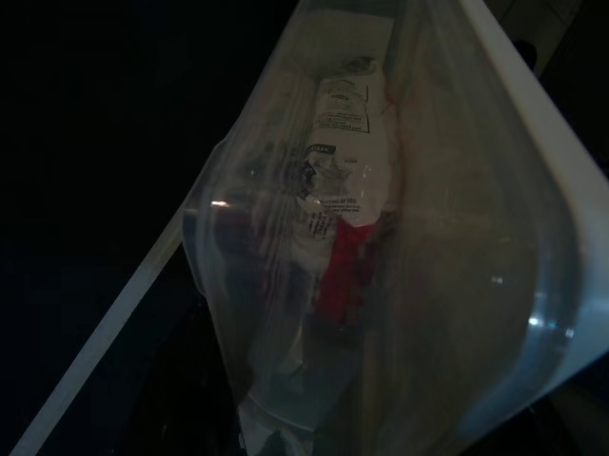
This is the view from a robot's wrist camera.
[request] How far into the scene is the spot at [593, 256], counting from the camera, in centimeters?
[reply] 8.9 cm
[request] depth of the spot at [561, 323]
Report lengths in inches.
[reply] 3.7 in
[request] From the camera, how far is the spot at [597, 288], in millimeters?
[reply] 90 mm
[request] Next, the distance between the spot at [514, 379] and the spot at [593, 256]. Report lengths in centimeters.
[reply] 3.7 cm
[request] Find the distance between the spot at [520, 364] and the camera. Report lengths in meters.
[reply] 0.100 m
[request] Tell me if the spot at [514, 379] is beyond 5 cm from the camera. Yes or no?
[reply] yes
